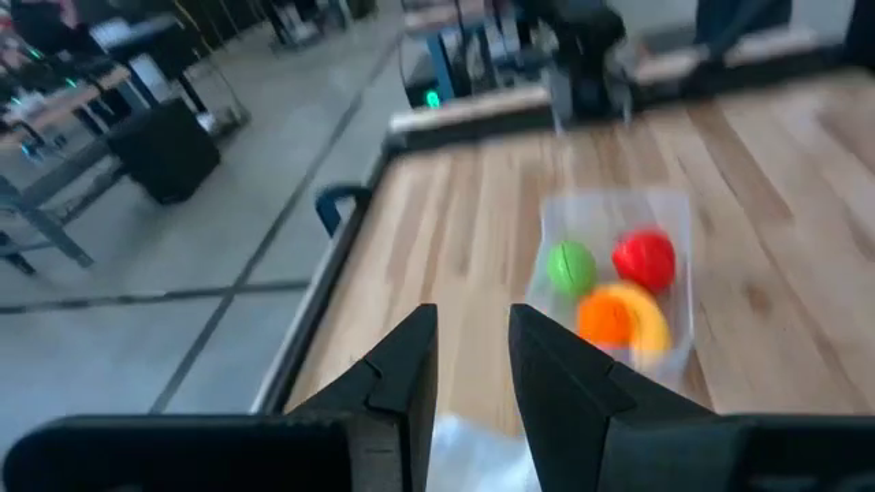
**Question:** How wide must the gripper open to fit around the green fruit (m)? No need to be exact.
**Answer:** 0.05

